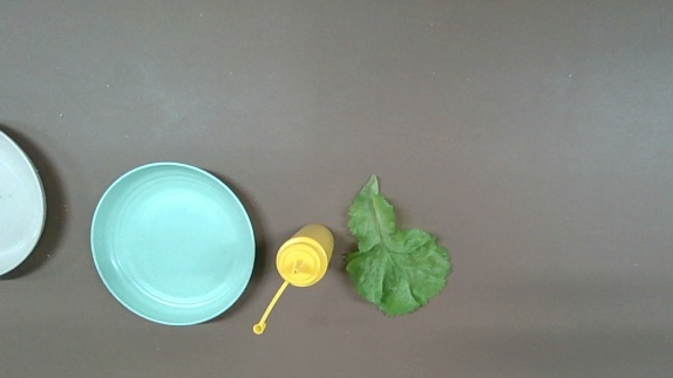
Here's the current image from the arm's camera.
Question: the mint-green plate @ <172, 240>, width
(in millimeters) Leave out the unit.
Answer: 198

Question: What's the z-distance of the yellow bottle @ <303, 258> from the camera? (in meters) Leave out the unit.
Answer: 0.410

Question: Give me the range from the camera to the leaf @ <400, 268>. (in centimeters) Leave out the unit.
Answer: 55.4

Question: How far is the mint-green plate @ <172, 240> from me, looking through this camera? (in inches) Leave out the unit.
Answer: 22.0

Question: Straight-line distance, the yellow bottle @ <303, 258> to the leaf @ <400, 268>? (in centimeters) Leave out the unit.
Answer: 17.3

